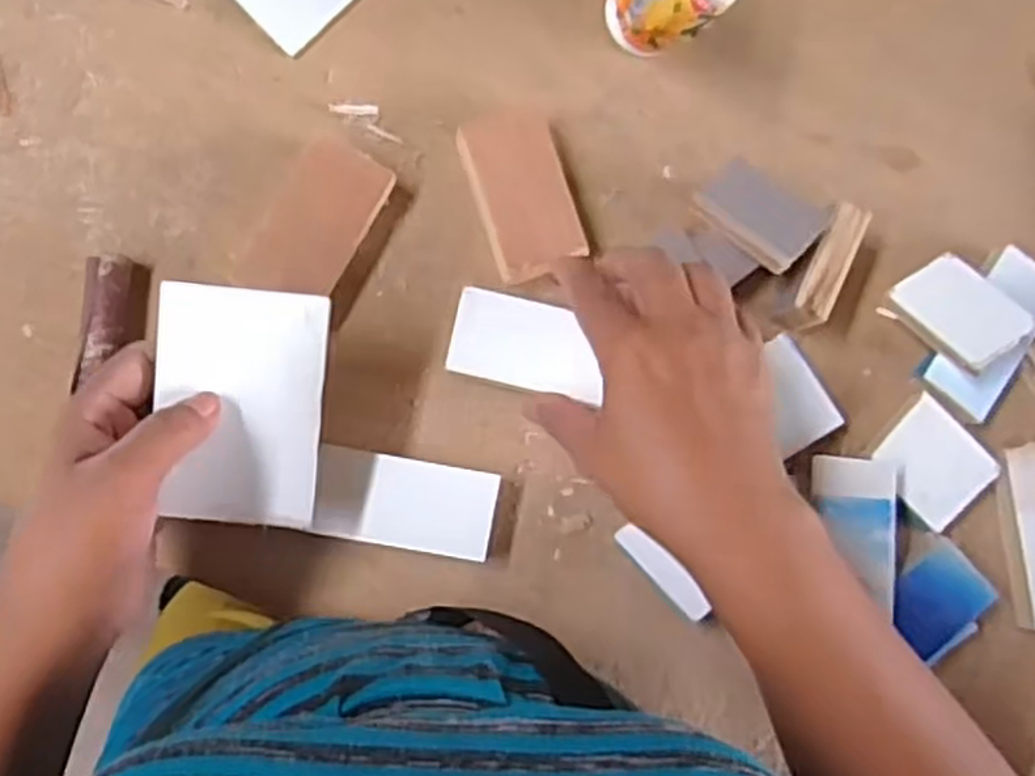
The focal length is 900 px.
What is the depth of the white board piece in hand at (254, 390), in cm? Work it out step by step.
Endpoints: (240, 288), (242, 525)
True size ≈ 10.3 cm
Size in the image = √((242 - 240)² + (525 - 288)²) = 237 px
Distance = focal length × true size / size in the image = 900 × 10.3 / 237 = 39.1 cm
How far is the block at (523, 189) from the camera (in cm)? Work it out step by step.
Endpoints: (494, 114), (548, 275)
True size ≈ 8.6 cm
Size in the image = √((548 - 494)² + (275 - 114)²) = 170 px
Distance = focal length × true size / size in the image = 900 × 8.6 / 170 = 45.5 cm
